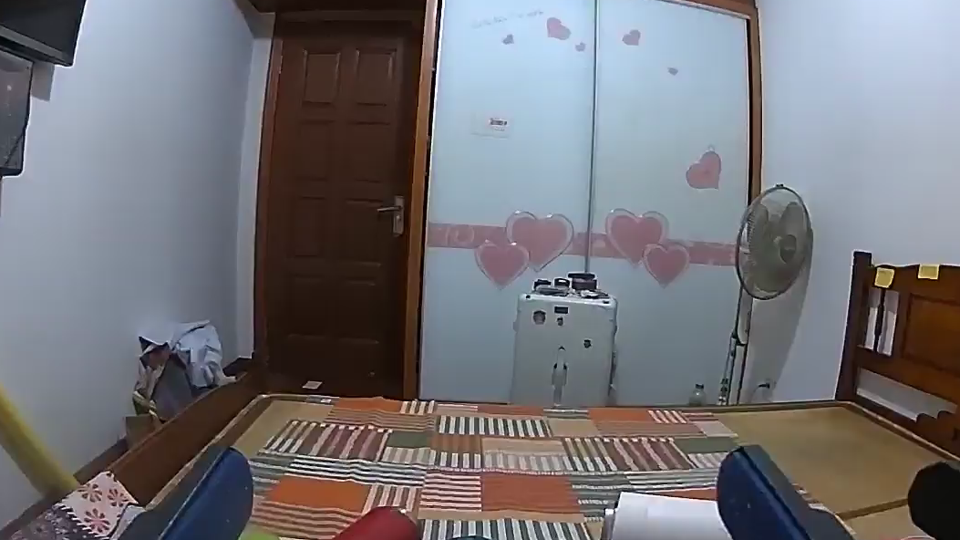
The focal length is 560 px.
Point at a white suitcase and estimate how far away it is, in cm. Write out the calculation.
Pixel: (563, 345)
Edges: (514, 344), (614, 351)
Apparent span = √((614 - 514)² + (351 - 344)²) = 100 px
Real span ≈ 36.6 cm
Distance from the camera = focal length × real span / apparent span = 560 × 36.6 / 100 = 205.0 cm
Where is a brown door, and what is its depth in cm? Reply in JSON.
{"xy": [344, 204], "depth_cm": 287.3}
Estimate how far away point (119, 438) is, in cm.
161.1
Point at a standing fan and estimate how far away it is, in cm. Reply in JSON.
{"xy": [773, 241], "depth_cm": 186.4}
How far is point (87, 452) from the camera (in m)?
1.40
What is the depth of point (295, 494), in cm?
94.5
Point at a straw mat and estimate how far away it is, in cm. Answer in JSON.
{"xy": [832, 446], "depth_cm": 124.1}
